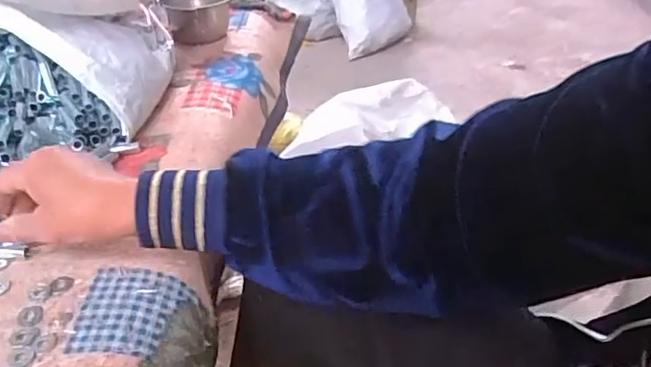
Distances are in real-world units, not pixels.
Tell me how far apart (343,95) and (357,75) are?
159.7cm

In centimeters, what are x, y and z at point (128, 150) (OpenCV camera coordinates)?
(-22.1, -3.7, 59.0)

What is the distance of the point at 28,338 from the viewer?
36.9 cm

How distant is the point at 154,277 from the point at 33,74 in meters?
0.346

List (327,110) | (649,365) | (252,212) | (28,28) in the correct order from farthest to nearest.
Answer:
1. (327,110)
2. (28,28)
3. (252,212)
4. (649,365)

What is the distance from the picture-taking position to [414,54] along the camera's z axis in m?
2.395

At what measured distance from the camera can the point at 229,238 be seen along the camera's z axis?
0.360 m

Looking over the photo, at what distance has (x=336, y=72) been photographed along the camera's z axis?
7.285 ft

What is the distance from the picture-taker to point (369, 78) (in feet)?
7.570

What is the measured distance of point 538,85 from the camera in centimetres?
231.5

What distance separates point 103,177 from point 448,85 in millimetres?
1936

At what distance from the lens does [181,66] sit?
32.31 inches

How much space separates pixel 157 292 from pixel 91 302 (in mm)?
50

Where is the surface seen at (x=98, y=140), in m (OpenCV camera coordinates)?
(-0.253, -0.048, 0.583)

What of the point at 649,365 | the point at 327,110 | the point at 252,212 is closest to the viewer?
the point at 649,365

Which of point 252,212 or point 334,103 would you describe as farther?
point 334,103

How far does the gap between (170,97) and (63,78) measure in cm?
13.2

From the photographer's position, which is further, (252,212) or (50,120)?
(50,120)

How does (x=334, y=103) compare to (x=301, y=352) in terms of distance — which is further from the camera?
(x=334, y=103)

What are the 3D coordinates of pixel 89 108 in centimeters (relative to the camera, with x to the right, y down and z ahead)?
(-27.0, -8.6, 60.1)

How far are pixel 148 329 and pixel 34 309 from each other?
0.095 metres

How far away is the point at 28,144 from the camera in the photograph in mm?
549

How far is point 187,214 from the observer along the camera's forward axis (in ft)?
1.283
